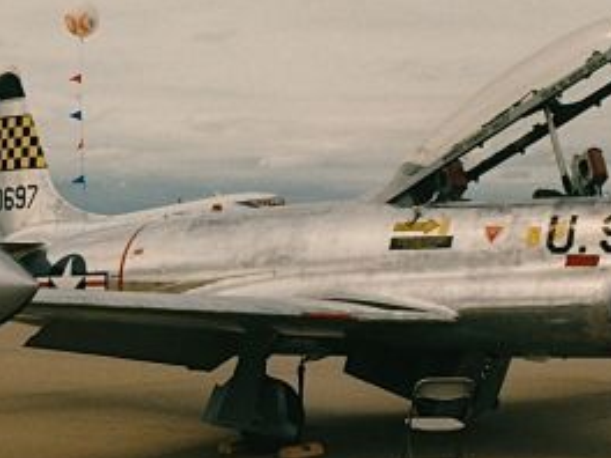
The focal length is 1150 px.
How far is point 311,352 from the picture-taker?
8872 millimetres

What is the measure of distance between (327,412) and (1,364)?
694cm

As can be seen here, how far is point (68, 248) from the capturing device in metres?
11.4

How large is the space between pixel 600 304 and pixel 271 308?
225 centimetres

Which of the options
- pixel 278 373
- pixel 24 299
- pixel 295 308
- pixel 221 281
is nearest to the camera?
pixel 24 299

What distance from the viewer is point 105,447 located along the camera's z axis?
9.44 m

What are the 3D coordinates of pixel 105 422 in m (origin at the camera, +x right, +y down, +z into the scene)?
(-1.88, 1.83, 11.01)

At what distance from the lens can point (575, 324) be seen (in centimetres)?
786

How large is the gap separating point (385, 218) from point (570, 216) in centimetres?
158

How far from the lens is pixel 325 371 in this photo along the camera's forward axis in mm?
16415

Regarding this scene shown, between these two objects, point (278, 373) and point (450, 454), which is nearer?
point (450, 454)

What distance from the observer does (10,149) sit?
13.8m

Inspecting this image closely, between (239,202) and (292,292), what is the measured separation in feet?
29.3

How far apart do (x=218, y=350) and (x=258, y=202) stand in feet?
30.9

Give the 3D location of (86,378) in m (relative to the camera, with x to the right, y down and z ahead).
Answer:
(-2.80, 1.92, 14.99)

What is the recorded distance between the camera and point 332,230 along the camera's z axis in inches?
369

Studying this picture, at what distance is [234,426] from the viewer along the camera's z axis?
8.57 metres

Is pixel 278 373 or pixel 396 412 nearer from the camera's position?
pixel 396 412

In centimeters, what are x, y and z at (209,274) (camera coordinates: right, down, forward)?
(-82, 39, 999)

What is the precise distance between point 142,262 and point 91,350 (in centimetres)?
176

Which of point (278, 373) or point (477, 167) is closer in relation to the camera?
point (477, 167)

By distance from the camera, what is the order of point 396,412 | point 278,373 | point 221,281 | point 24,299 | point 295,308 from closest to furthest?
point 24,299
point 295,308
point 221,281
point 396,412
point 278,373

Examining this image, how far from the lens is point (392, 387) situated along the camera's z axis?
9435 millimetres
